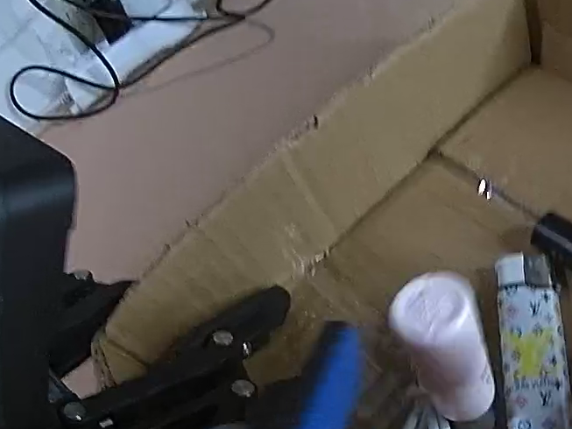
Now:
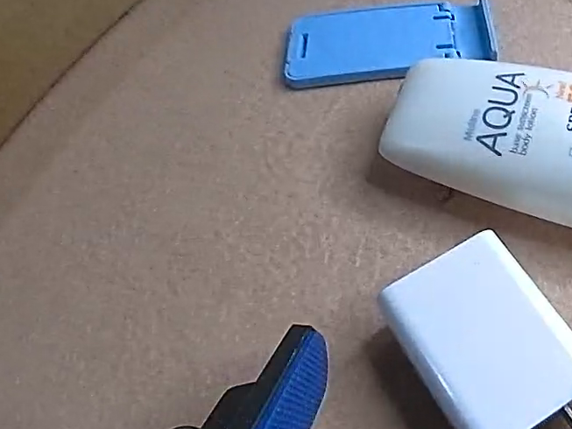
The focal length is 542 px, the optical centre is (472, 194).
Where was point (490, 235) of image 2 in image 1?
out of view
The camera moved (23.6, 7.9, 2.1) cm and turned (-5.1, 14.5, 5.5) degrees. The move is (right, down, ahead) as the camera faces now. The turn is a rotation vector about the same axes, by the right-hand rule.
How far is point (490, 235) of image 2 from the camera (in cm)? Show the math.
Match in image 1: out of view, so can't triangulate
Depth by eye ≈ 13.3 cm
